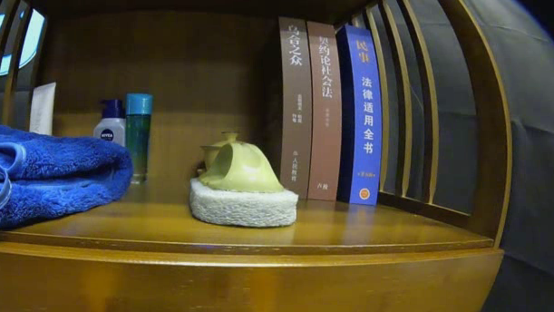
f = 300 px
Quick check: how far is the spot at [309, 40] from the cabinet at [142, 226]? No need to be exact.
Roughly 34cm.
The spot at [201, 131] is how far from the camera? No need to be exact.
Roughly 48cm.
What is the direct line distance between the spot at [217, 5] and the spot at [201, 131]? No need to be exact.
Roughly 28cm.
Camera distance of the cabinet at [142, 226]? No need to be exact.
Roughly 15cm.
how far away is the spot at [323, 211] from the camera in this shot
No need to be exact.
Roughly 27cm.
